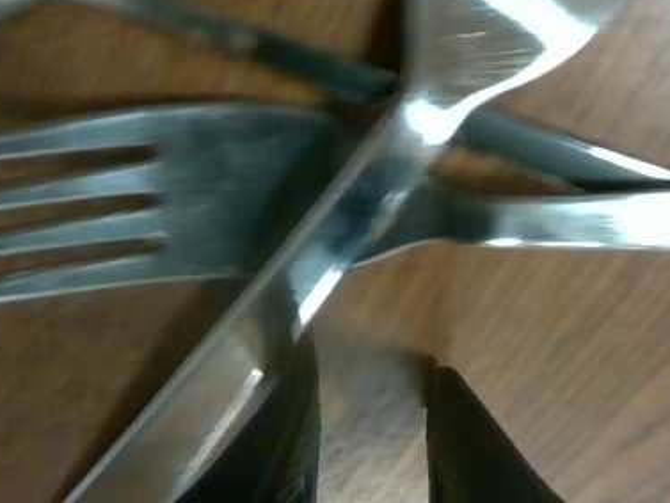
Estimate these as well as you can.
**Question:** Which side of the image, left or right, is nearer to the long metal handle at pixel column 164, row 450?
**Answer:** Left

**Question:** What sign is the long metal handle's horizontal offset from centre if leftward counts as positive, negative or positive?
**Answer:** Positive

